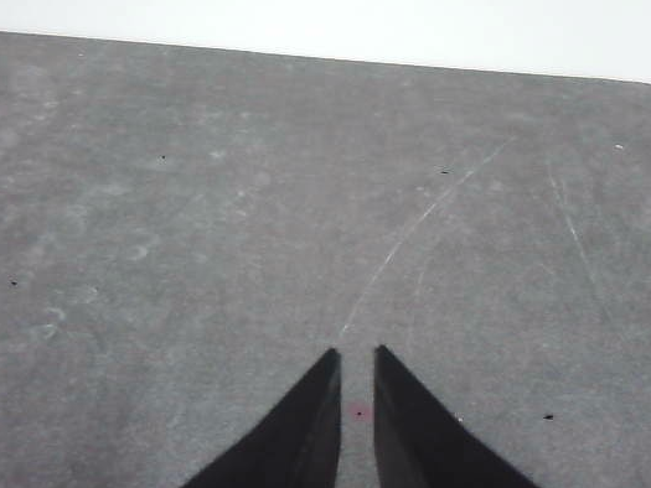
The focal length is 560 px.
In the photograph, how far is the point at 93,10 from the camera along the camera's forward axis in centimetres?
64.5

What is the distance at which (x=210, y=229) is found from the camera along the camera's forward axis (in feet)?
1.21

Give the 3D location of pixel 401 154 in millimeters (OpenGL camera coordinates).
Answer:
(67, 79, -487)

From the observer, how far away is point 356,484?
0.748 ft

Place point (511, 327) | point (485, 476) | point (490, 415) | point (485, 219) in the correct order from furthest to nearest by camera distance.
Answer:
point (485, 219) > point (511, 327) > point (490, 415) > point (485, 476)

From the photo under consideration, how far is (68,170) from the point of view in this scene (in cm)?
41.4

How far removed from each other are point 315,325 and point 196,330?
0.06 meters

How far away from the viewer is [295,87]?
601mm

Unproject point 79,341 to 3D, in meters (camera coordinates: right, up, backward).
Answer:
(-0.119, -0.047, -0.281)

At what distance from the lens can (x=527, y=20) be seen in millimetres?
651

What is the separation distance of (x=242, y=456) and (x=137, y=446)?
0.18 m

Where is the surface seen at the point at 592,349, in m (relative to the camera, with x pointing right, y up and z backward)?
(0.146, -0.058, -0.303)

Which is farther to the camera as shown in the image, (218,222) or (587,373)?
(218,222)

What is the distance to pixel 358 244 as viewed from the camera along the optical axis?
0.37 meters

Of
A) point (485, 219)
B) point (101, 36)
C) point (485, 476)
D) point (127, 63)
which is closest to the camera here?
point (485, 476)

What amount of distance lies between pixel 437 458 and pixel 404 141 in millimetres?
452

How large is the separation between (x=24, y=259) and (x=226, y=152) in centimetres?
17.8

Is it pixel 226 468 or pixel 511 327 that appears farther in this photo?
pixel 511 327

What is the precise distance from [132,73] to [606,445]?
54.0 cm

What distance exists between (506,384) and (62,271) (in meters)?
0.25

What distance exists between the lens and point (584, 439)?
25.4 centimetres

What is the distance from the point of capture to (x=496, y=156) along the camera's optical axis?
19.70 inches

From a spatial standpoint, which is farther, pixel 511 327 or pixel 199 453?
pixel 511 327
